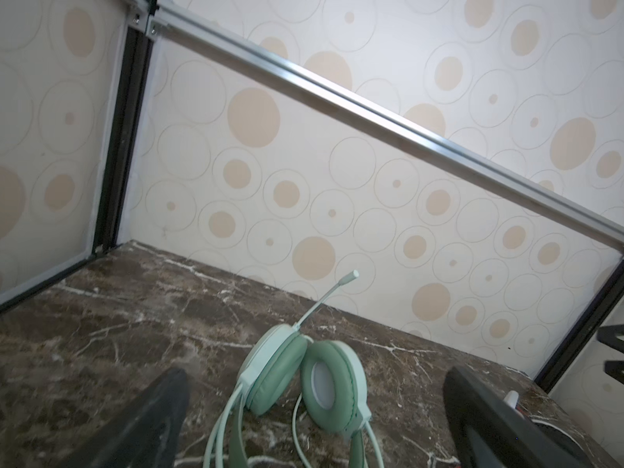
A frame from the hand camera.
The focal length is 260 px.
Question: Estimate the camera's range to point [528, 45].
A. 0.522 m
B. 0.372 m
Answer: A.

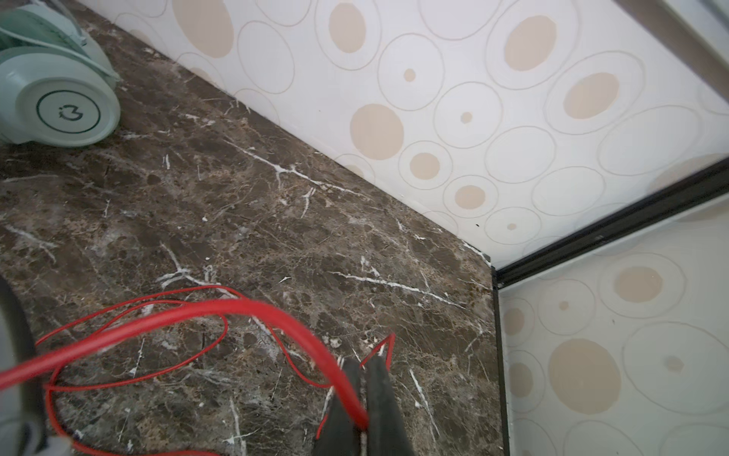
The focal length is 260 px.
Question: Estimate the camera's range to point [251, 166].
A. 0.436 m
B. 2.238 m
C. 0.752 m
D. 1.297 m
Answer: A.

